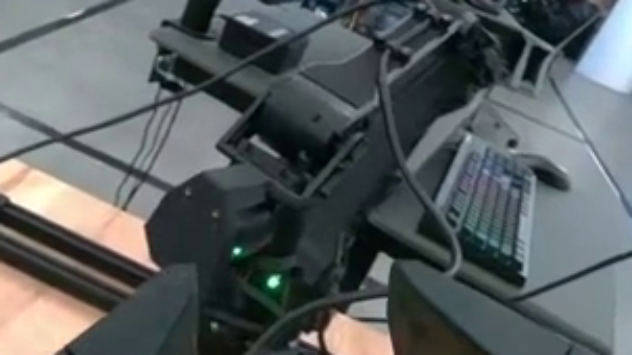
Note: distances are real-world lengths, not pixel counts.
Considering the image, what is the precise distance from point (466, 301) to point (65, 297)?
0.636 meters

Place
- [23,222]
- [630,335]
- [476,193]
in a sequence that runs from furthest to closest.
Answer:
[630,335], [476,193], [23,222]

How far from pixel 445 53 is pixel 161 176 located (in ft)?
7.083

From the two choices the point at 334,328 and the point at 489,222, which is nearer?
the point at 334,328

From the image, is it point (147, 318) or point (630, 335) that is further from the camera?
point (630, 335)

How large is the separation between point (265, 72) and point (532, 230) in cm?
48.6

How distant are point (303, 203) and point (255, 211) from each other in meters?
0.035

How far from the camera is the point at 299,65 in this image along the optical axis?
111.1 centimetres

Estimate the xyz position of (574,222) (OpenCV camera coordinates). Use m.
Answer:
(0.439, 0.077, 1.230)

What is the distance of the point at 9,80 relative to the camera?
2.740m

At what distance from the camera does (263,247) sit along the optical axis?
47.0 cm

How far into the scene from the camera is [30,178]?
79.5 centimetres

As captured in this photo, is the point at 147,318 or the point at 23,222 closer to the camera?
the point at 147,318

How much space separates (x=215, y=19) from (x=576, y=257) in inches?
26.53

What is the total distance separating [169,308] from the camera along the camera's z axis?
85 millimetres

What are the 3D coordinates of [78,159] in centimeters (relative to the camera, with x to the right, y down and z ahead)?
(-90.3, -6.7, 246.8)

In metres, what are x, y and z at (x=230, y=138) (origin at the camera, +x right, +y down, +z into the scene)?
(-0.061, -0.027, 0.473)

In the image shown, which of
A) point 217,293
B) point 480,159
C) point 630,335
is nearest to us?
point 217,293

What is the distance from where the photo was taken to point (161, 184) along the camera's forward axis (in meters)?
2.567

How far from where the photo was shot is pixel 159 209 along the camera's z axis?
1.413 ft

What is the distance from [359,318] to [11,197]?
0.440 metres

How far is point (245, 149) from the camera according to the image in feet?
1.525

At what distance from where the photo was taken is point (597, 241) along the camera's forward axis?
3.914ft
